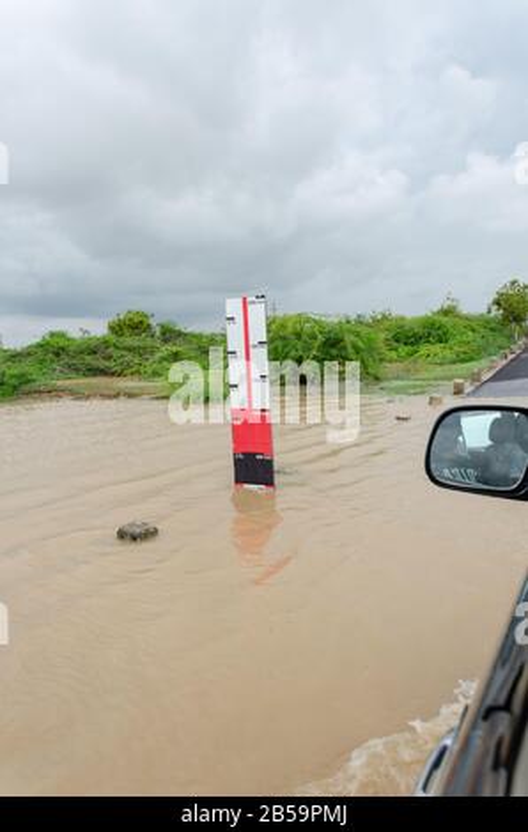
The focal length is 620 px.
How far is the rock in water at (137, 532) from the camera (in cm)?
428.1
